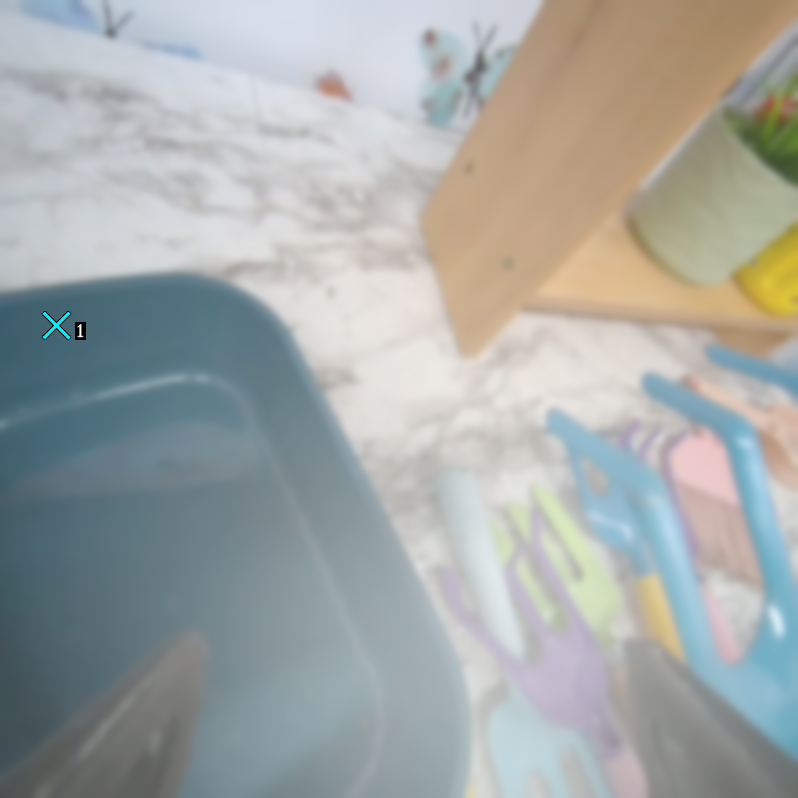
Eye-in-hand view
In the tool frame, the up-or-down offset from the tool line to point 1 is 2.9cm up.
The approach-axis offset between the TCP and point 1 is 12.7cm.
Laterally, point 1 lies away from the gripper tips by 15.4cm to the left.
